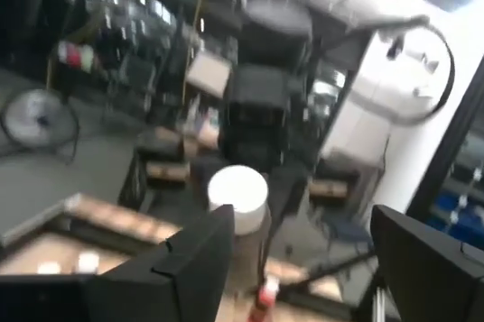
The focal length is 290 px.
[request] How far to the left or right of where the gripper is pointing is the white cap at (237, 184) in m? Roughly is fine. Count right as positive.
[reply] -0.03
